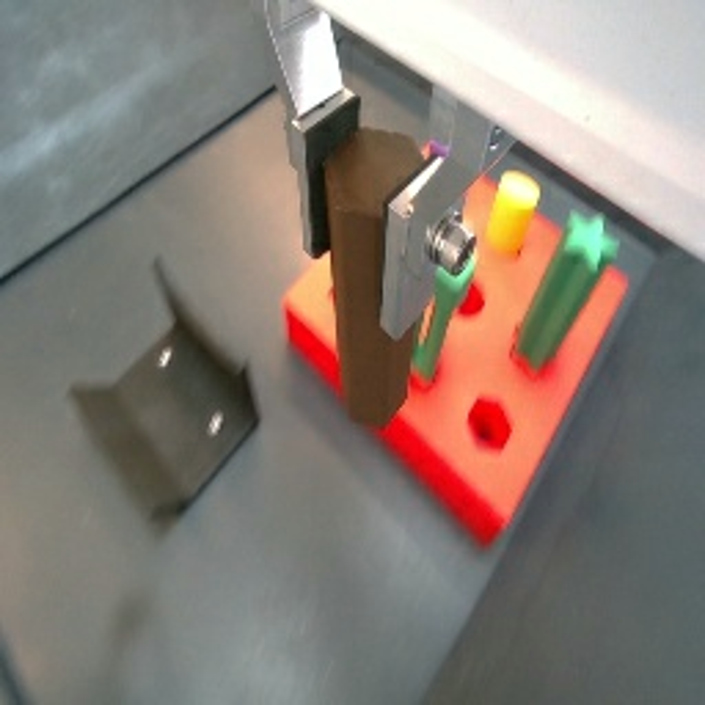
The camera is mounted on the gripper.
* **the peg at (367, 334) or the red board at (483, 461) nearer camera:** The peg.
* **camera-to-spot at (42, 296) distance:** 17.4 inches.
* **camera-to-spot at (629, 348) distance:** 15.9 inches.
* **measured depth of the dark fixture at (172, 417):** 15.0 inches.
